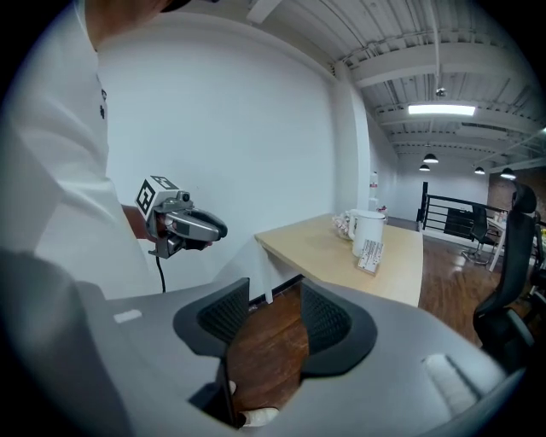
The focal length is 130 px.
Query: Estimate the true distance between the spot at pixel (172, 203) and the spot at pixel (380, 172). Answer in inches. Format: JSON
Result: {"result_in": 154.2}
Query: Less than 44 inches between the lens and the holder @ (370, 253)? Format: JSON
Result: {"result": true}
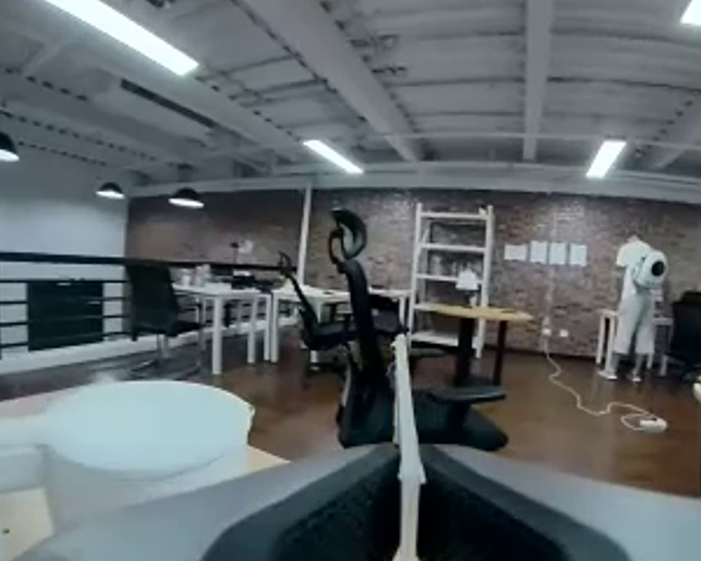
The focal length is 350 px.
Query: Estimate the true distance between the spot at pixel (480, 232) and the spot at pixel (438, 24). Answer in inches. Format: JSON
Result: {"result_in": 106.2}
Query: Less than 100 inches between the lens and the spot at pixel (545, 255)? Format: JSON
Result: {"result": false}
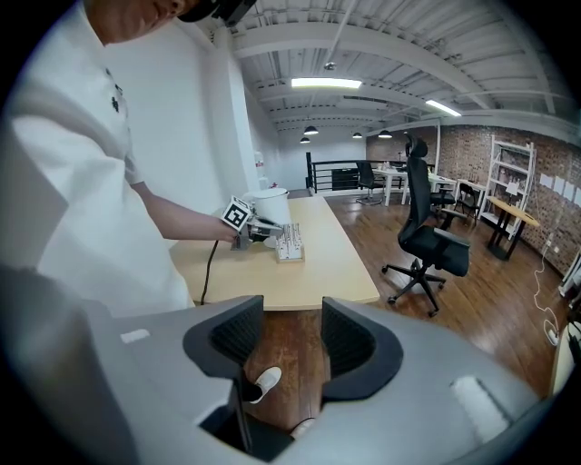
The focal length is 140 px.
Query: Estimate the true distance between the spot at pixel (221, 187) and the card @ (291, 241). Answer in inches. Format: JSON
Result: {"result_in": 47.3}
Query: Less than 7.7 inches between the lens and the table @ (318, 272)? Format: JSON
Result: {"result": false}
